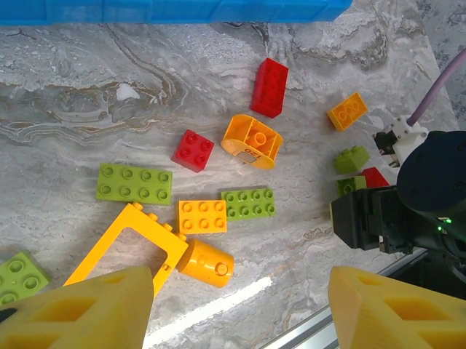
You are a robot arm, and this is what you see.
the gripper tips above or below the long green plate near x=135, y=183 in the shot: Below
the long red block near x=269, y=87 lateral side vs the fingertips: Right
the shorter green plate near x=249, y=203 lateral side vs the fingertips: Right
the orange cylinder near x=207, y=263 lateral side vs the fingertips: Left
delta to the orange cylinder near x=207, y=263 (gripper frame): 2.9 cm left, then 11.2 cm down, then 12.9 cm forward
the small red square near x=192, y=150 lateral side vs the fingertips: Left
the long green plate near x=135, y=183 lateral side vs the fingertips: Left
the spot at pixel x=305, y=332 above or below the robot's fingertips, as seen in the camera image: Below
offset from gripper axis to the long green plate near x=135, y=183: 9.3 cm left, then 4.5 cm down
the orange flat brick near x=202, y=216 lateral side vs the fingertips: Left
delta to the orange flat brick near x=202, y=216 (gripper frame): 3.6 cm left, then 8.3 cm down, then 16.2 cm forward
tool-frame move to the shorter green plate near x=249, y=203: 1.0 cm right, then 9.0 cm down, then 19.8 cm forward
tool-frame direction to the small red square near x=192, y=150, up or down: Down
